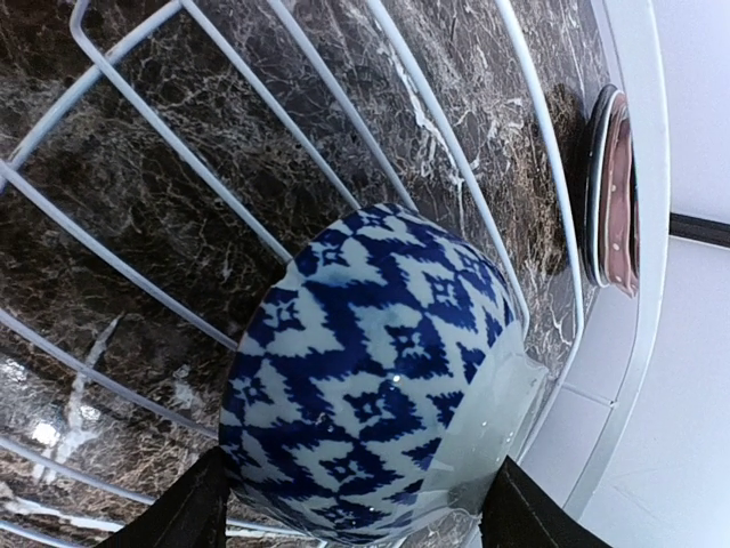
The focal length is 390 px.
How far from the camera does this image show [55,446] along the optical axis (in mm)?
97

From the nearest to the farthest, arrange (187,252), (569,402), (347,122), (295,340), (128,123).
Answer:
(295,340) < (128,123) < (187,252) < (347,122) < (569,402)

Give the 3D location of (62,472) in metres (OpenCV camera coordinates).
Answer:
(-0.103, 0.069, 0.099)

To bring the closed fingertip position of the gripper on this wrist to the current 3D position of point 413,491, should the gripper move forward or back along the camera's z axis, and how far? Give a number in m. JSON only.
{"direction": "back", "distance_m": 0.020}

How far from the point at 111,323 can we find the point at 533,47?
0.313 m

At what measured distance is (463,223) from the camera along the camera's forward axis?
217mm

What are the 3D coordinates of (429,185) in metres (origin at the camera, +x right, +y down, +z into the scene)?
(0.038, -0.045, 0.191)

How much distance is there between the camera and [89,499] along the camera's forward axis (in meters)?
0.106

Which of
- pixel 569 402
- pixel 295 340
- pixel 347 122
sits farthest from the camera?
pixel 569 402

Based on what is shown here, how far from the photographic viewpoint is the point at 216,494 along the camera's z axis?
69 mm

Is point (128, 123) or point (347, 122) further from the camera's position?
point (347, 122)

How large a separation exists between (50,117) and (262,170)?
0.242 ft

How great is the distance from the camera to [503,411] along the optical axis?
3.14 inches

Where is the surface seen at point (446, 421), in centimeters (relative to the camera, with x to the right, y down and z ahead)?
(1.8, 2.9, 7.3)

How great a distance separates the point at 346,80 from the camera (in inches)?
5.68

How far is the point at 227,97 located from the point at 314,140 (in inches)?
1.50

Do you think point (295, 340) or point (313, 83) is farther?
point (313, 83)

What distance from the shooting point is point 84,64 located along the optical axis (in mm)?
83

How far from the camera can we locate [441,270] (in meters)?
0.084

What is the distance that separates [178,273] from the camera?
11.9 centimetres

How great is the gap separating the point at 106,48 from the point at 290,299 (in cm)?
9.3

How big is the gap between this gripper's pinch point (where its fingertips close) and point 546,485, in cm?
50.5

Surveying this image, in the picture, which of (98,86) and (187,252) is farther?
(187,252)

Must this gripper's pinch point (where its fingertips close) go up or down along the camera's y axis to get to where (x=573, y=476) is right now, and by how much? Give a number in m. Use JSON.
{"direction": "down", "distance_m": 0.227}

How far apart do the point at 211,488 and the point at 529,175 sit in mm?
279

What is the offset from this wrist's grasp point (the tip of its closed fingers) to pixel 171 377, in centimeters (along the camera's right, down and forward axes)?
(-6.4, -1.6, 3.0)

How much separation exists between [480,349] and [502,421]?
1.8cm
